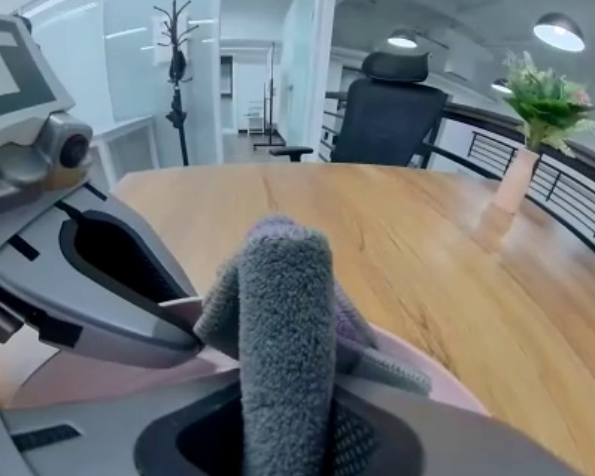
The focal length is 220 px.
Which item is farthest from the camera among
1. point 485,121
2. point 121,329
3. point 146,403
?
point 485,121

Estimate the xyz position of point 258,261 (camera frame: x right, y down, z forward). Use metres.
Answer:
(-0.013, 0.008, 0.073)

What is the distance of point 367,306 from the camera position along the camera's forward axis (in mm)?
161

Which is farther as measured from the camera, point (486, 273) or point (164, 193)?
point (164, 193)

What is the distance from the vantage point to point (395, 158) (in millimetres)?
969

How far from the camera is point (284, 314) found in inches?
2.56

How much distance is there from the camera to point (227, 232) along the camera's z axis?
9.04 inches

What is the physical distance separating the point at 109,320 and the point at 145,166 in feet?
8.536

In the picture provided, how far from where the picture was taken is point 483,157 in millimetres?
4291

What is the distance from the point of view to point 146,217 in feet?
0.809

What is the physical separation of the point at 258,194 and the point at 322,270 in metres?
0.253

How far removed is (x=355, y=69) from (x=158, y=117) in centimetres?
432.4

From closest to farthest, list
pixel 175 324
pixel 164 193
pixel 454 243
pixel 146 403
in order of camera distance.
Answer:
pixel 146 403, pixel 175 324, pixel 454 243, pixel 164 193

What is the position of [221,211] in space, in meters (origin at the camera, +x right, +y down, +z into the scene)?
(-0.093, -0.034, 0.266)

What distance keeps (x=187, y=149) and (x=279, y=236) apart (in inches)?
104.61

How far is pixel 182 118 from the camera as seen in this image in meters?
1.798

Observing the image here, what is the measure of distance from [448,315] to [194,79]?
2598 mm

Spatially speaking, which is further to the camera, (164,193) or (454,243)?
(164,193)

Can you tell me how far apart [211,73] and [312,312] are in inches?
101.23

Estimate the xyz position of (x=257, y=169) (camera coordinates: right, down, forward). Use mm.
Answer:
(-73, -126, 399)

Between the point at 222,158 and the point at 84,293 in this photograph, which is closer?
the point at 84,293

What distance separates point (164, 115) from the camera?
6.519 feet

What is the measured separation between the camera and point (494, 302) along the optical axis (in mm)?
171
